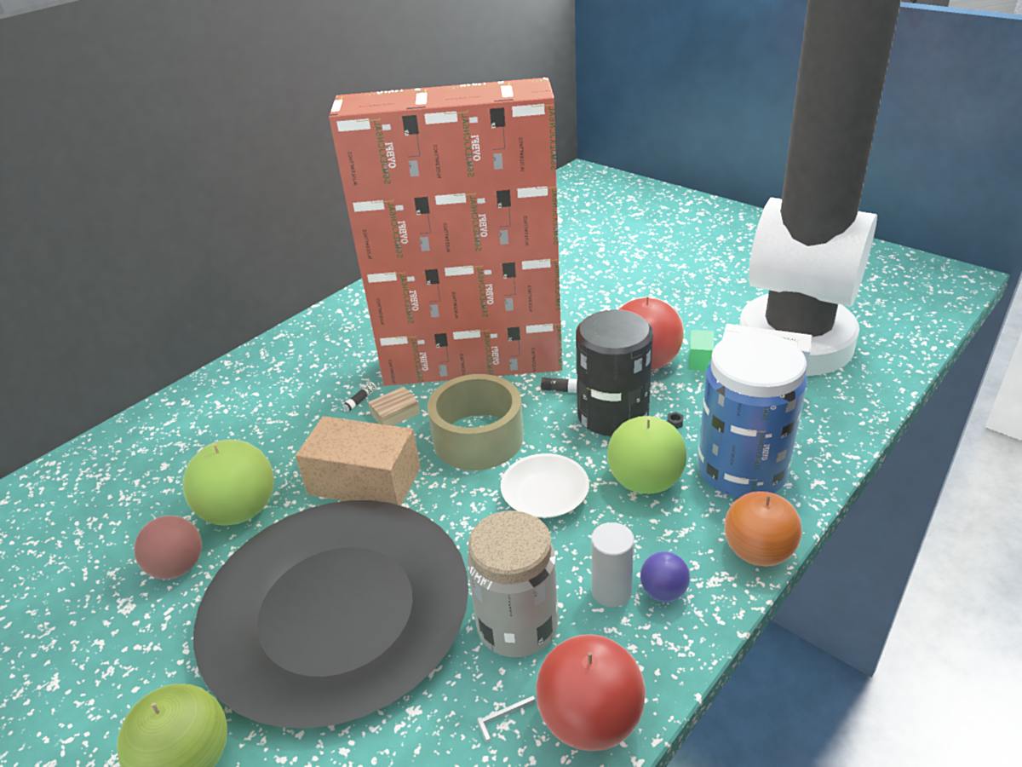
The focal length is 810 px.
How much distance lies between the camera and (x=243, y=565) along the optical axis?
702mm

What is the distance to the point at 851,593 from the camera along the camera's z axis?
146.6cm

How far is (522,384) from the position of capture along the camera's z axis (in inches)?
35.33

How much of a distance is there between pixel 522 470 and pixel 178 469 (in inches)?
13.88

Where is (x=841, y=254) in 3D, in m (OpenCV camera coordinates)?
(0.323, -0.126, 0.794)

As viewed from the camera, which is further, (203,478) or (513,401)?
(513,401)

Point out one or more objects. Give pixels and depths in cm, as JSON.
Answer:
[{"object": "bowl", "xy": [544, 485], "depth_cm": 76.7}, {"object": "plate", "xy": [330, 614], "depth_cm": 66.6}]

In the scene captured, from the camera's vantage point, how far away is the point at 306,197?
3.240 feet

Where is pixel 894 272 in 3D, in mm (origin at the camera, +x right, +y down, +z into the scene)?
(488, -141, 1031)

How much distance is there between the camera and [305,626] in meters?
0.66

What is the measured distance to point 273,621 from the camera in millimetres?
664

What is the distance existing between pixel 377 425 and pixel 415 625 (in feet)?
0.68

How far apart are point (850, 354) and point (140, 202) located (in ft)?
2.51

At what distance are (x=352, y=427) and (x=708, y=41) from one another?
0.75 m

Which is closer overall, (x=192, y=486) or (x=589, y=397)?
(x=192, y=486)

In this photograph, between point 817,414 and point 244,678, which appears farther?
point 817,414

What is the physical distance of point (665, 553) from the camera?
651 millimetres

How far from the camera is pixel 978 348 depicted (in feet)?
3.55
